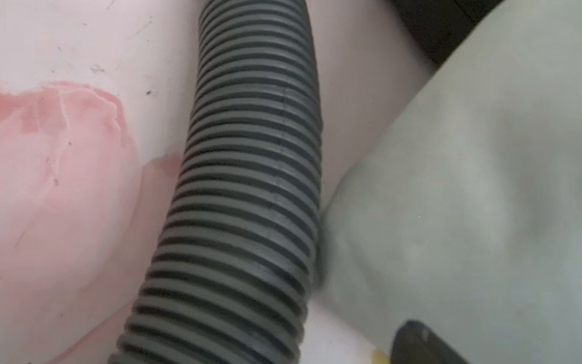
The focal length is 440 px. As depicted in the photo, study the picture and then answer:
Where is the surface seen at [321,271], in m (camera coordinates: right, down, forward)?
(0.008, 0.026, 0.153)

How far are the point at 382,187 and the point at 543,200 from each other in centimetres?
3.9

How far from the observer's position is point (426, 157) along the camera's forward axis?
0.139 m

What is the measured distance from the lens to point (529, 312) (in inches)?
4.97

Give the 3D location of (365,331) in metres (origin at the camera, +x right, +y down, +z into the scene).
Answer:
(0.021, 0.042, 0.156)

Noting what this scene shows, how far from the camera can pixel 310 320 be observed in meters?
0.168

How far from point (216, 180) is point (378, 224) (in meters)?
0.050

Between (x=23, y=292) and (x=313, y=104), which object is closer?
(x=23, y=292)

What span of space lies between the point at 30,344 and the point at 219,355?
0.061 m

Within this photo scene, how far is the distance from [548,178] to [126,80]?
14.0cm

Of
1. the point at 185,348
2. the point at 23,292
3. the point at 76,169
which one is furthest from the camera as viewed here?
the point at 76,169

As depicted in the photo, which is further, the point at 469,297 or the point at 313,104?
the point at 313,104

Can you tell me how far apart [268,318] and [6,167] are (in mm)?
98

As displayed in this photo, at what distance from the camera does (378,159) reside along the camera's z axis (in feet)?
0.490

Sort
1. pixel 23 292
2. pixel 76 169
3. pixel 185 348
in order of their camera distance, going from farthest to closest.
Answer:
pixel 76 169 → pixel 23 292 → pixel 185 348

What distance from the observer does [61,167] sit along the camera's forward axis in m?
0.144

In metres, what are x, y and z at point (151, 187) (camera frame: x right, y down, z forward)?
(-0.052, 0.002, 0.157)

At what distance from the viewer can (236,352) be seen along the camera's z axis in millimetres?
111

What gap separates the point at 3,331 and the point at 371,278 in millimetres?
109

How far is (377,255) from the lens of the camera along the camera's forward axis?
142mm

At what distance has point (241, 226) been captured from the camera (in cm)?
12.3

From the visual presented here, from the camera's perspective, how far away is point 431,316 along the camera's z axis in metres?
0.140
